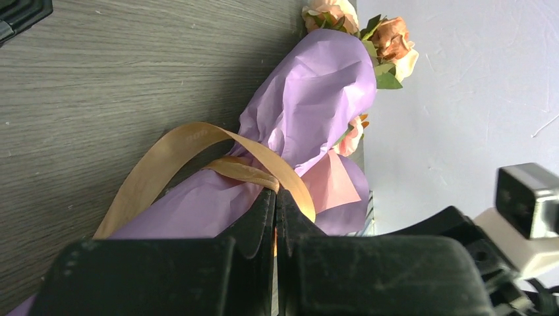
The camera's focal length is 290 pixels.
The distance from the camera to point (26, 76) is 135 millimetres.
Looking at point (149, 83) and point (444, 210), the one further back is point (444, 210).
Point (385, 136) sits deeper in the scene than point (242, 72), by 382 millimetres.
